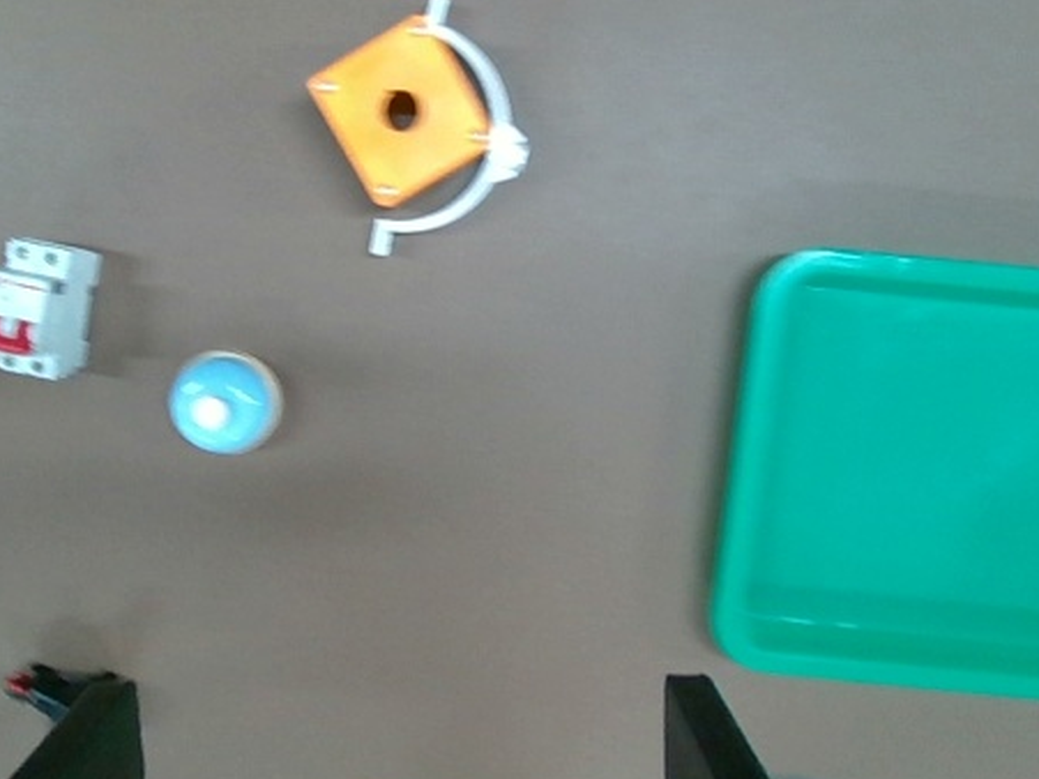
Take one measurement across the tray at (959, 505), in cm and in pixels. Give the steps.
True size ≈ 26.1 cm
Edge pixels: (949, 687), (990, 265)
Size in the image = √((990 - 949)² + (687 - 265)²) = 424 px
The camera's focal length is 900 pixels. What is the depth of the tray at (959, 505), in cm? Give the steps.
Distance from the camera = focal length × true size / size in the image = 900 × 26.1 / 424 = 55.4 cm
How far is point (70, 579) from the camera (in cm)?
58.4
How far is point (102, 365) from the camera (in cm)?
56.3
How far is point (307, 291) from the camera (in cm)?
55.2
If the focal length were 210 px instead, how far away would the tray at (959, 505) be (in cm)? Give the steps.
Distance from the camera = focal length × true size / size in the image = 210 × 26.1 / 424 = 12.9 cm
